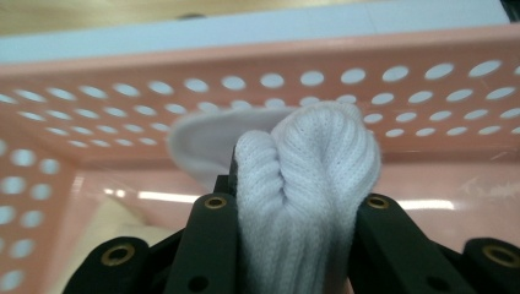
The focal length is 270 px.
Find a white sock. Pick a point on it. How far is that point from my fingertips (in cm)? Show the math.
Where the fingertips would meet: at (280, 162), depth ≈ 11.2 cm
White sock: at (307, 178), depth ≈ 7.5 cm
Forward = object depth - fingertip depth = 7.5 - 11.2 = -3.7 cm
Right of the fingertips ≈ 0.5 cm
Down from the fingertips ≈ 0.2 cm
Distance = √(forward² + right² + down²) = √((-3.7)² + 0.5² + 0.2²) = 3.7 cm
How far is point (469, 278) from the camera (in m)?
0.06
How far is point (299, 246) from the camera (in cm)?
6.7
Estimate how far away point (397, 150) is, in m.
0.15
